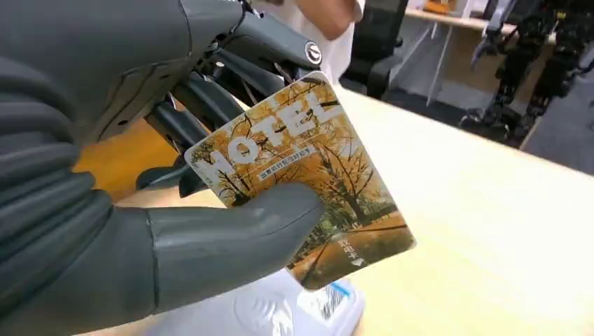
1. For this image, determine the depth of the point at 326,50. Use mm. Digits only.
804
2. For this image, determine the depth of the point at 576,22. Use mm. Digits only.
1755
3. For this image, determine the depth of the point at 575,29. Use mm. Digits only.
1774
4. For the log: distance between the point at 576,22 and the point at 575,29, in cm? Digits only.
4
